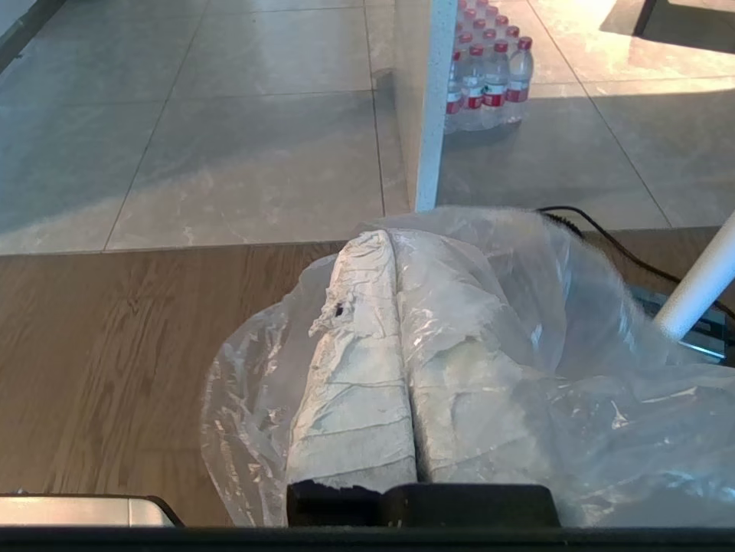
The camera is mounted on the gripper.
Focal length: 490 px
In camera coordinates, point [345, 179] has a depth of 46 in.
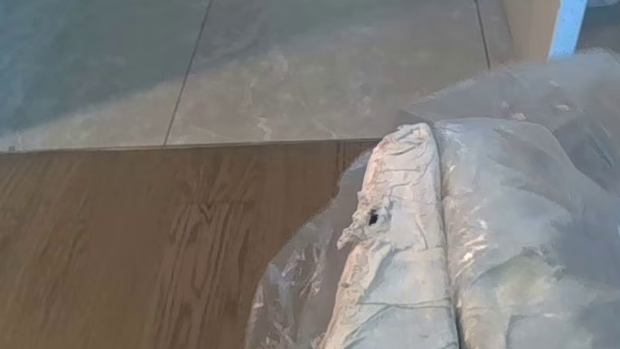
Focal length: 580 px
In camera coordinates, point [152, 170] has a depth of 41 in.
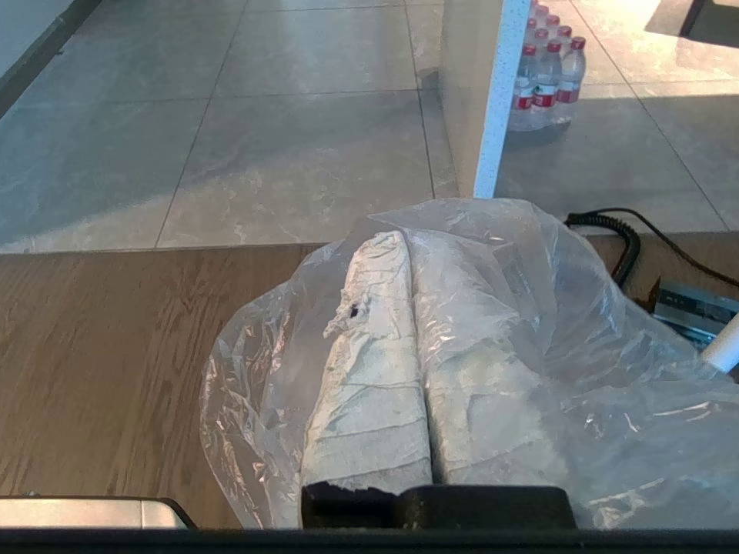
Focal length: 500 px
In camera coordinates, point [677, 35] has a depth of 64 in.
